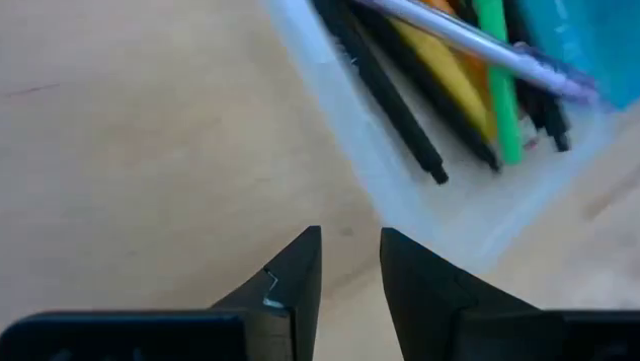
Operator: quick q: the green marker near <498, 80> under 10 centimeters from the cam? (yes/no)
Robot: no
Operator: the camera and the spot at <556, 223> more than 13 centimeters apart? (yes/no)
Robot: yes
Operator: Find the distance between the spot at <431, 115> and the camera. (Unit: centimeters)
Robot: 17.3 centimeters
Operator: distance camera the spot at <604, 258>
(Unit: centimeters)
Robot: 23.6 centimeters
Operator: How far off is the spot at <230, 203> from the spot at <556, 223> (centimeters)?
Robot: 21.3 centimeters
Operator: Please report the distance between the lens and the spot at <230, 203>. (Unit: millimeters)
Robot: 131 millimeters
